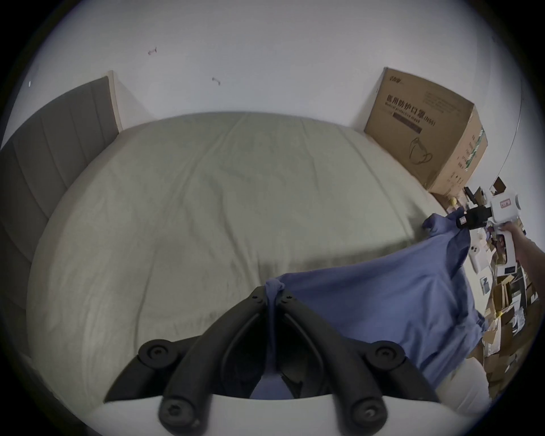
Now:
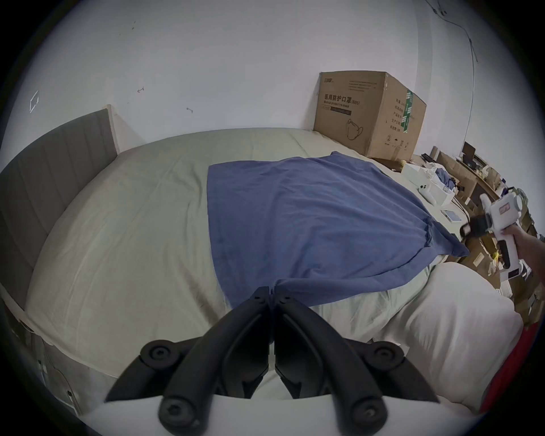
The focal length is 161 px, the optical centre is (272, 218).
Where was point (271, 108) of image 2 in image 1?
[322, 96]
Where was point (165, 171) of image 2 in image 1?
[172, 195]
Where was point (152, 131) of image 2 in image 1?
[163, 105]
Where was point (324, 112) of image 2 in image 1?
[383, 115]
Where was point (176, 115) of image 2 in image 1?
[197, 87]
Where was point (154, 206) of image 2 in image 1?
[162, 312]
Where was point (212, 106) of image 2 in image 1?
[247, 79]
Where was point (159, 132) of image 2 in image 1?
[172, 107]
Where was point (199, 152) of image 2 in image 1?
[229, 155]
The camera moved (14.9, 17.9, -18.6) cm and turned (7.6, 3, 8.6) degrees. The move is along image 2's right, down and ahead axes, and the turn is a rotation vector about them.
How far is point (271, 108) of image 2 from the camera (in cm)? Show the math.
Match in image 1: (322, 96)
Lens distortion: too large to triangulate
Depth by eye ≈ 97.6 cm
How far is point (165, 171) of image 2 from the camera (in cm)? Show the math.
Match in image 1: (172, 195)
Lens distortion: too large to triangulate
Depth by eye ≈ 44.4 cm
